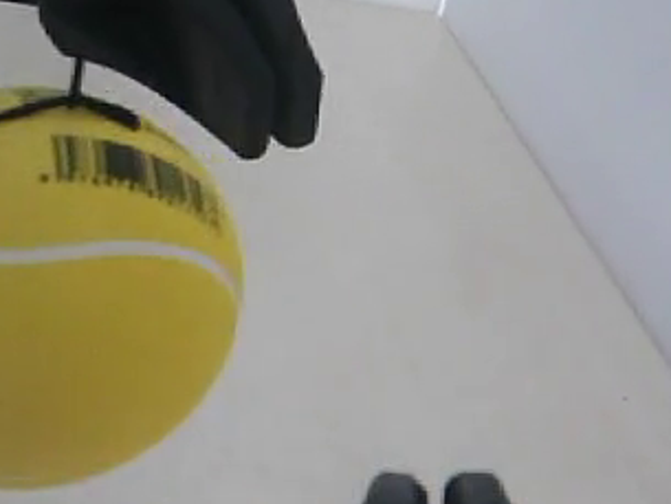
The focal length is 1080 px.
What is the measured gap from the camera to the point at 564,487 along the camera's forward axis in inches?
18.09

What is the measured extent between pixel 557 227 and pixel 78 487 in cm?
35.8

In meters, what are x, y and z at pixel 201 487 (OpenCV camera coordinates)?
(-0.050, 0.089, 0.419)

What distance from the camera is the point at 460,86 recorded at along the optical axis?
82.1cm

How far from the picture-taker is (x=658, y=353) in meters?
0.565

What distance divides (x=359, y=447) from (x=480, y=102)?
16.23 inches

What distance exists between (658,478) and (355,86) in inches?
15.49

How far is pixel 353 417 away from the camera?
0.472m

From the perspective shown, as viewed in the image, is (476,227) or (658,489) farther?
(476,227)

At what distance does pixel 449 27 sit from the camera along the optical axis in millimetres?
921

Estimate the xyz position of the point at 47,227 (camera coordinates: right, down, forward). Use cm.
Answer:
(-4.3, -0.4, 17.1)

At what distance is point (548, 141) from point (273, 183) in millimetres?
204

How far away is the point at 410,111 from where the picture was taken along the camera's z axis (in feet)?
2.495

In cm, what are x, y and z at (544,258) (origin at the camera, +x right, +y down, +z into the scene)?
(12.2, 0.4, 62.5)

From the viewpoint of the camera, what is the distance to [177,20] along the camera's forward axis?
217 mm

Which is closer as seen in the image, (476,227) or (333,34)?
(476,227)

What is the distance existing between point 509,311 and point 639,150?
126 millimetres

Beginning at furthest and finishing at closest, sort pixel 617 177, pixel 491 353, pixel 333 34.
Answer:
pixel 333 34 > pixel 617 177 > pixel 491 353

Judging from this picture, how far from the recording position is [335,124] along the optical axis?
2.350 feet

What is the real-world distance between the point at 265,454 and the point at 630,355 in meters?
0.218

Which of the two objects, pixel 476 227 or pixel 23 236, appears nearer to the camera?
pixel 23 236

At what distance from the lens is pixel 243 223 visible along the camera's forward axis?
587mm

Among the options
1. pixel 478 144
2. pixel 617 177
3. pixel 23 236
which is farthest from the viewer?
pixel 478 144
